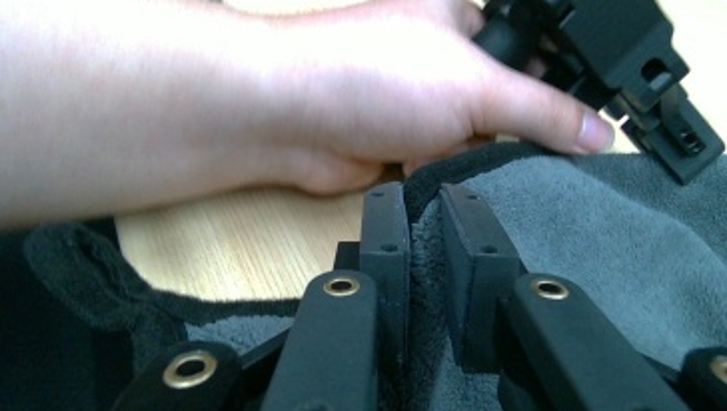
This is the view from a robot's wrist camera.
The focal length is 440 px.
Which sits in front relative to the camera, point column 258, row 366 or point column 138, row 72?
point column 258, row 366
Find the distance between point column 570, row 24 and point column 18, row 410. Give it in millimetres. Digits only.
220
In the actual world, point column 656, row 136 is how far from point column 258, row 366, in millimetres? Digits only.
195
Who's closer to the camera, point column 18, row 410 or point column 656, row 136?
point column 18, row 410
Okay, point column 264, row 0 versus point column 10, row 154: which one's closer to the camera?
point column 10, row 154
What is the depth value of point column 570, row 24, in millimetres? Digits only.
138
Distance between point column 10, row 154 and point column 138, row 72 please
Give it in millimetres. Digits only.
46
